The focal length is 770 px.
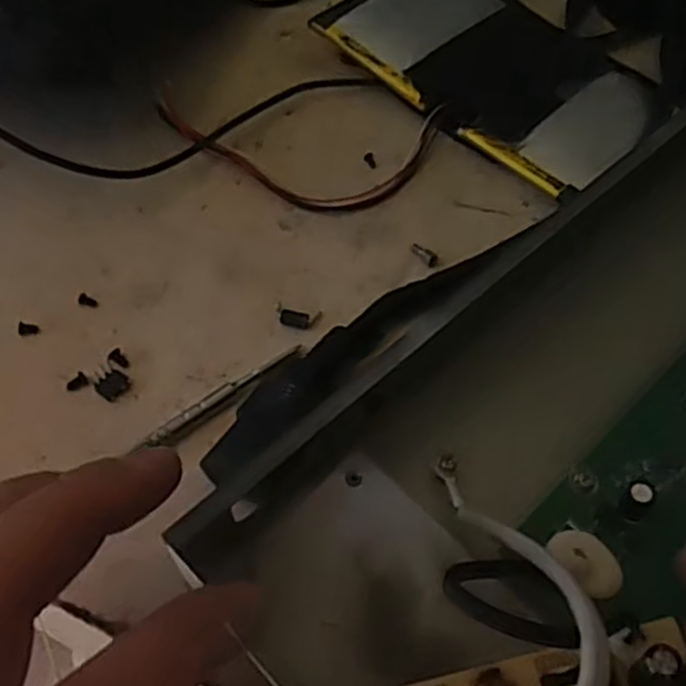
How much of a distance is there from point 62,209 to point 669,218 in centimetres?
22.5

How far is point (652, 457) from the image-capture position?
0.224 meters

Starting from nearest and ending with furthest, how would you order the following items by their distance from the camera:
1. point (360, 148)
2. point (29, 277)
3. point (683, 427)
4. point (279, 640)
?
point (279, 640), point (683, 427), point (29, 277), point (360, 148)

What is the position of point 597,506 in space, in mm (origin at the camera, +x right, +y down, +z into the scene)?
(72, 46, 216)

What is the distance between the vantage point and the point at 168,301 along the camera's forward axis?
26.8 centimetres

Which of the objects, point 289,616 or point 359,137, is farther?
point 359,137

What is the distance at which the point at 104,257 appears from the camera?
10.96 inches

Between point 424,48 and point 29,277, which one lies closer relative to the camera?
point 29,277

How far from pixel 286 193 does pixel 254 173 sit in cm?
1.7

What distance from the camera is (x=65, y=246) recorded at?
0.280m

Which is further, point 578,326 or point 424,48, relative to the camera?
point 424,48

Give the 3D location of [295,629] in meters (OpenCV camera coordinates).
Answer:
(-0.012, 0.076, 0.205)

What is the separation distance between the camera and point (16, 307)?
0.871ft

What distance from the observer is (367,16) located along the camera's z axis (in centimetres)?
33.1

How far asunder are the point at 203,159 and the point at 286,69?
0.221 feet

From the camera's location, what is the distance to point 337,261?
279 millimetres

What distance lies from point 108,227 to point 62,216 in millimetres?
19

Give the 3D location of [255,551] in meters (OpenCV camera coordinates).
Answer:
(-0.024, 0.057, 0.212)

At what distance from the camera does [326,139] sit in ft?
1.025

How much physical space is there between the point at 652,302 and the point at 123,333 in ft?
0.583

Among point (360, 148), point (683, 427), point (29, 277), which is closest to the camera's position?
point (683, 427)

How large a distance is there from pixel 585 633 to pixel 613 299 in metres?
0.128

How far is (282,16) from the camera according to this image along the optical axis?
355mm
